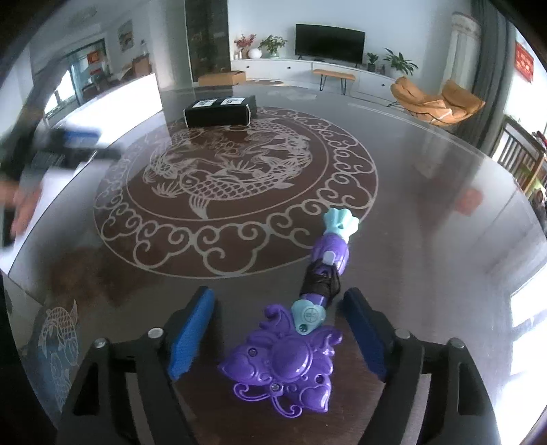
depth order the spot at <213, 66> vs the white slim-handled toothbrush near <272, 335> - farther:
Not in frame
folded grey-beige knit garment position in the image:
Folded grey-beige knit garment not found
depth to the spot at <380, 92>:
174.3 centimeters
